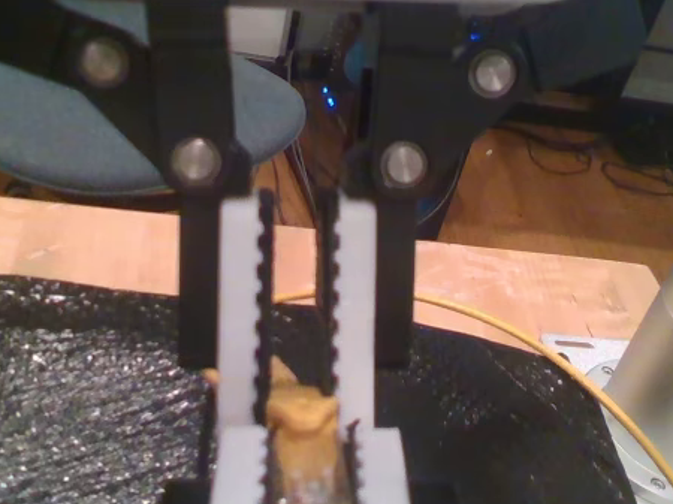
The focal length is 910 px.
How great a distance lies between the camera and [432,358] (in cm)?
53.2

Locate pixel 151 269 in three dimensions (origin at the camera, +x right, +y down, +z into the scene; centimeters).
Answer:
(-13.5, 1.3, 66.8)

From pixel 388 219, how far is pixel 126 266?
1.797ft

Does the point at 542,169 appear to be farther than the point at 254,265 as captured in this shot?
Yes

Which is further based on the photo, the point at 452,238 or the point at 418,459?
the point at 452,238

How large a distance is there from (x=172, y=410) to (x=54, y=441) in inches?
2.32

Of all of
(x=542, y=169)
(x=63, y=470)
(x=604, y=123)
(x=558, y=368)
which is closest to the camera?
(x=63, y=470)

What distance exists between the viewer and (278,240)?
2.347 ft

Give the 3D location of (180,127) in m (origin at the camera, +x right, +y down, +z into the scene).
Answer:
(-0.023, -0.018, 0.133)

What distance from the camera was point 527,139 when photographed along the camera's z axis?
2.55 metres

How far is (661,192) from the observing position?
8.116 ft

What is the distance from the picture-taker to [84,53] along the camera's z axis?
131mm

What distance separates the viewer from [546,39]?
0.14 meters

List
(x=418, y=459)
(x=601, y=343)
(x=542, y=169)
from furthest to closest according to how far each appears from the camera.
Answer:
(x=542, y=169) > (x=601, y=343) > (x=418, y=459)

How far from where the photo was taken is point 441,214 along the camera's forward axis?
195.6cm

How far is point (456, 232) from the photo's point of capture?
213.9 centimetres

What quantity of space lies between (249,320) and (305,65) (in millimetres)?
2144

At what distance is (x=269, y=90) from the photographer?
1.46 m

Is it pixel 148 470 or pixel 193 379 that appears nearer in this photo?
pixel 148 470

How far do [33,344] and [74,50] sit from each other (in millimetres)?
374

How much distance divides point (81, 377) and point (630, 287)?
488 millimetres

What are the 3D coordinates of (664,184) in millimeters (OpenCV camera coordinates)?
(895, -184, 2505)

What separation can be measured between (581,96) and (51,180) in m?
1.88
